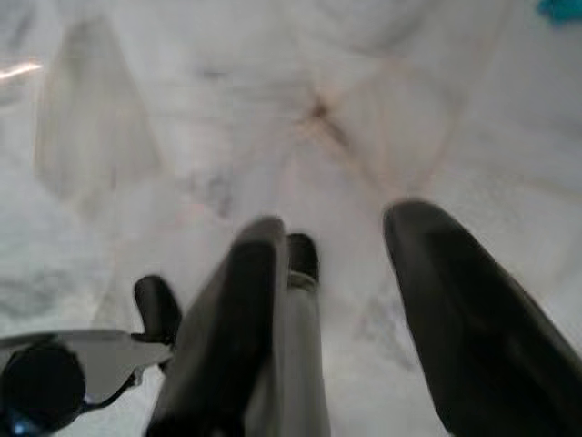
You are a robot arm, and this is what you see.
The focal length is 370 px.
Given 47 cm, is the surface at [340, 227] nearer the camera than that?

No.

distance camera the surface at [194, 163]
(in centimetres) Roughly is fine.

68 cm.

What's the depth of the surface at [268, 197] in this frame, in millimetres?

663 mm.

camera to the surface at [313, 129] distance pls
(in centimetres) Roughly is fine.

65 cm.

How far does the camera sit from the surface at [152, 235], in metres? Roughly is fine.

0.69 m.

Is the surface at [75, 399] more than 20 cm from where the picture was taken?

Yes.

